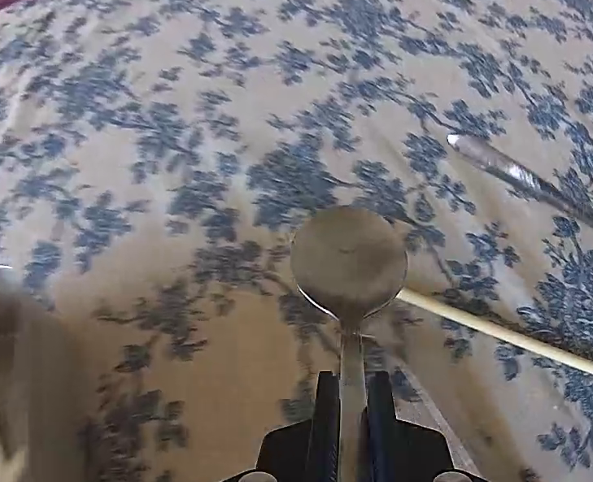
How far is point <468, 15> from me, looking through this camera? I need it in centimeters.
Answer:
~38.2 centimeters
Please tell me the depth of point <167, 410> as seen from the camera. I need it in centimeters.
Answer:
~20.8 centimeters
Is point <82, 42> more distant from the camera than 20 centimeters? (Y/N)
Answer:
Y
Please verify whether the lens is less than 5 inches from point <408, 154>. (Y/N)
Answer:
N
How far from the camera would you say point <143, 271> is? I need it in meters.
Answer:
~0.254 meters
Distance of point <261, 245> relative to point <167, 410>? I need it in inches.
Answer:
~3.7 inches
